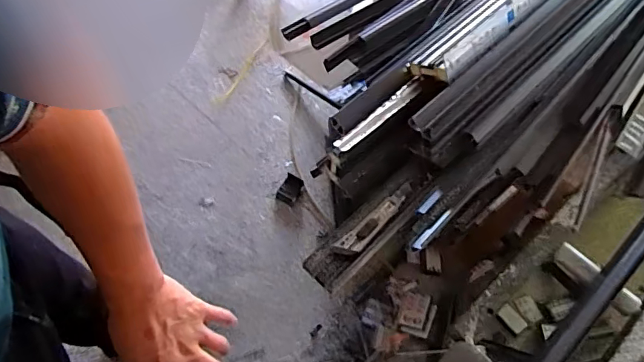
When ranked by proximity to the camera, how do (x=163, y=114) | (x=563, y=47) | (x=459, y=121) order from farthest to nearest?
(x=163, y=114), (x=563, y=47), (x=459, y=121)

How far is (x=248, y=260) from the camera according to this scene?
1.52 m

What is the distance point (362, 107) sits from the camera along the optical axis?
0.84 metres

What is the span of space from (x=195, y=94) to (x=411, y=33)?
3.338 ft

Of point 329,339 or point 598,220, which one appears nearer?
point 329,339

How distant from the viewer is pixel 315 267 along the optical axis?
29.87 inches

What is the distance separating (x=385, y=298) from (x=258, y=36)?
46.24 inches

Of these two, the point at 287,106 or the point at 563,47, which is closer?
the point at 563,47

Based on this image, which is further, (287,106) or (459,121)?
(287,106)

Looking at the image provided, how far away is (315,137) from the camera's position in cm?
174.4

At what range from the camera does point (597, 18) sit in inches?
37.87

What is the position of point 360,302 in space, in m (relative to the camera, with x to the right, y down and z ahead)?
(0.116, 0.367, 1.455)

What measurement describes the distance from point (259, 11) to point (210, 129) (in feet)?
1.95

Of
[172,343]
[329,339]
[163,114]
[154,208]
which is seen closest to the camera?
[172,343]

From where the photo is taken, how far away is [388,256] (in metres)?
1.50

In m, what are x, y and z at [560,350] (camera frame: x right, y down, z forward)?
(0.365, 0.260, 0.740)

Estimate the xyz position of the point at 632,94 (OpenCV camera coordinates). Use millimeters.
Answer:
(600, -168, 937)

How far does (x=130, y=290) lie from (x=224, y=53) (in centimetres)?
159.7

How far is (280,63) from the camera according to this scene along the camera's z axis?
1.88 metres

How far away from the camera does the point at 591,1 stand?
96.1 centimetres

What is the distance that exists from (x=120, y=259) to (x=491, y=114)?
0.65m

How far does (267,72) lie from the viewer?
6.206ft

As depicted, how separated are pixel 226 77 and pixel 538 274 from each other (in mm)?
1314
